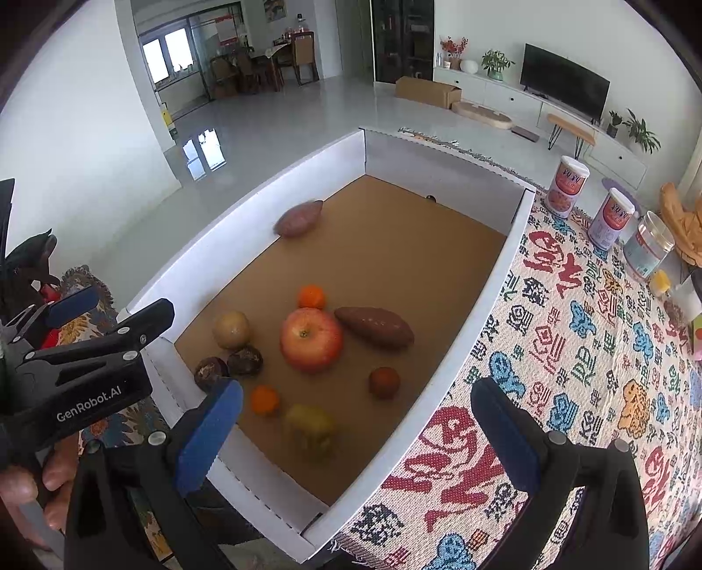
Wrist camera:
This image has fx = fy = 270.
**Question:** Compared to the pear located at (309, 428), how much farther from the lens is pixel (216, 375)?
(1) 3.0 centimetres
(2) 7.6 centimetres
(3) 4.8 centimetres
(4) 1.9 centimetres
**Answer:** 3

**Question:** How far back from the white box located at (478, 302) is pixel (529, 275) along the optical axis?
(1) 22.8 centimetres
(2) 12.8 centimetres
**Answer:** 2

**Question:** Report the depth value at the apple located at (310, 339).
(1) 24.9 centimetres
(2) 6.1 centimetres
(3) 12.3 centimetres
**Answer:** 1

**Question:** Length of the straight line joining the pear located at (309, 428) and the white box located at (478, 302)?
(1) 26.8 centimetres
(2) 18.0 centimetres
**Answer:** 2

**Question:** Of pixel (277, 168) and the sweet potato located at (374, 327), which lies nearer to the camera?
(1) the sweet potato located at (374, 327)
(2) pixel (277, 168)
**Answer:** 1

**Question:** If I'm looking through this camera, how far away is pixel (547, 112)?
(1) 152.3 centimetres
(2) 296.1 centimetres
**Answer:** 1

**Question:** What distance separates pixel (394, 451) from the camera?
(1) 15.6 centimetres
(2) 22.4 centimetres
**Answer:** 1

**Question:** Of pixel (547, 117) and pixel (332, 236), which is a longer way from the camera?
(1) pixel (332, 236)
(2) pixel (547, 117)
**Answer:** 2

